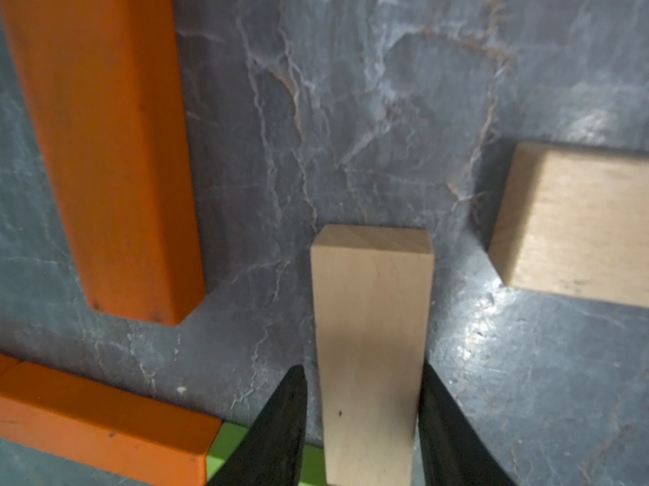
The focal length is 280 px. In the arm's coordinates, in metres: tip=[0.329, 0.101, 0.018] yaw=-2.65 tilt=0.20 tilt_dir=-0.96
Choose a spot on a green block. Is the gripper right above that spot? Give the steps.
Green block: pixel (231, 434)
Going straight down, the gripper lands at: (364, 387)
Offset right in the image: about -0.054 m
Offset up in the image: about -0.033 m
Image right, in the arm's axes = (cos(yaw), sin(yaw)) = (cos(-2.65), sin(-2.65)) = (-0.882, -0.472)
Image up, in the arm's axes = (-sin(yaw), cos(yaw)) = (0.472, -0.882)
Move = offset right * image right + offset up * image up = -0.054 * (-0.882, -0.472) + (-0.033) * (0.472, -0.882) = (0.032, 0.055) m
Goal = tip + move = (0.329, 0.101) + (0.032, 0.055) = (0.361, 0.156) m
Length of the move = sqrt(0.032^2 + 0.055^2) = 0.064 m
Lined up (within 0.02 m)? 0.064 >= 0.02, so no
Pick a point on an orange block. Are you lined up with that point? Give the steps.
Orange block: pixel (91, 40)
Going straight down, the gripper lands at: (364, 387)
Offset right in the image: about -0.062 m
Offset up in the image: about 0.094 m
Image right, in the arm's axes = (cos(yaw), sin(yaw)) = (cos(-2.65), sin(-2.65)) = (-0.882, -0.472)
Image up, in the arm's axes = (-sin(yaw), cos(yaw)) = (0.472, -0.882)
Move = offset right * image right + offset up * image up = -0.062 * (-0.882, -0.472) + 0.094 * (0.472, -0.882) = (0.099, -0.054) m
Goal = tip + move = (0.329, 0.101) + (0.099, -0.054) = (0.428, 0.047) m
Length of the move = sqrt(0.099^2 + (-0.054)^2) = 0.113 m
Lined up (within 0.02 m)? 0.113 >= 0.02, so no
